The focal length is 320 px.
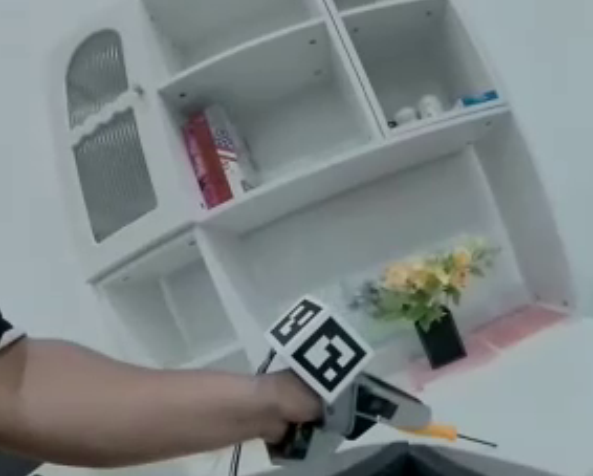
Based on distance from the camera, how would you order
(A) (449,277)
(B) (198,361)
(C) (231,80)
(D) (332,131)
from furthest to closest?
(D) (332,131) → (C) (231,80) → (B) (198,361) → (A) (449,277)

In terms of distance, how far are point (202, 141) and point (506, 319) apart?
87.5 cm

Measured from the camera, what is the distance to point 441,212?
0.81 m

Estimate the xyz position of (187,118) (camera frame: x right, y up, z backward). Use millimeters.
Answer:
(-277, 293, -823)

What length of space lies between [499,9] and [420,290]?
3.283 ft

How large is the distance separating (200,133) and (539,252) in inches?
33.67

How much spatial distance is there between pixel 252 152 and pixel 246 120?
0.09 meters

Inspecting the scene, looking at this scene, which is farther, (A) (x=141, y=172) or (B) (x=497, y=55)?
(B) (x=497, y=55)

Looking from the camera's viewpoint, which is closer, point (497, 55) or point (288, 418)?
point (288, 418)

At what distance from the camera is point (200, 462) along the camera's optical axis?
0.69 meters

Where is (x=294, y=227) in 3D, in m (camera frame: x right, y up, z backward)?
(-0.006, 0.028, -0.882)

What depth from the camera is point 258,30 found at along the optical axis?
94.2cm

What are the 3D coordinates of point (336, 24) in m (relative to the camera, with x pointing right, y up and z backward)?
(0.056, 0.467, -0.658)

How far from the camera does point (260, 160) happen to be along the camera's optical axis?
916mm

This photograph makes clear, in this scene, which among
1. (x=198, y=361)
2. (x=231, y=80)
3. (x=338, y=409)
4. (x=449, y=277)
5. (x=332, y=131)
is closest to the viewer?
(x=338, y=409)

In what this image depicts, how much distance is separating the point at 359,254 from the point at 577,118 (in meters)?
0.84

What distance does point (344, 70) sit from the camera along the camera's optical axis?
2.202 ft

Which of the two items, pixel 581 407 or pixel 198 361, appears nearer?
pixel 581 407

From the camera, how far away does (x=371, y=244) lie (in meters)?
0.84

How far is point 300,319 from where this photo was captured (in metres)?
0.30

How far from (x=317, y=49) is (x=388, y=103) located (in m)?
0.24

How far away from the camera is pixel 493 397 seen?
1.382ft

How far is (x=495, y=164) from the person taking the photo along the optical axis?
0.71m
